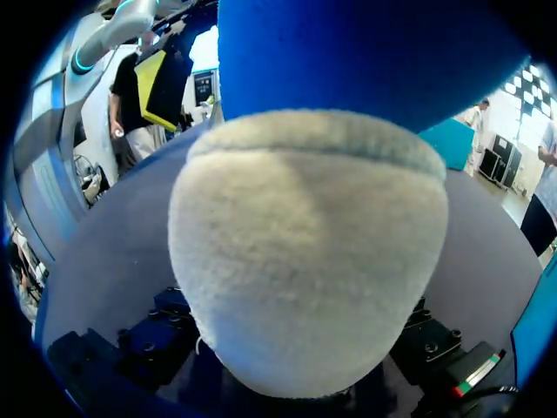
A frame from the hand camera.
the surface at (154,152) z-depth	40.6 cm.
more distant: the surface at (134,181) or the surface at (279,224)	The surface at (134,181).
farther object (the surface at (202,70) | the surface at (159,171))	The surface at (202,70).
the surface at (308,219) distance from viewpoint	3.9 cm.
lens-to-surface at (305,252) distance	3.9 cm.
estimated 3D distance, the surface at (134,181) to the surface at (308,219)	40.5 cm.
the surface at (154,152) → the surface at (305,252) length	57.6 cm.
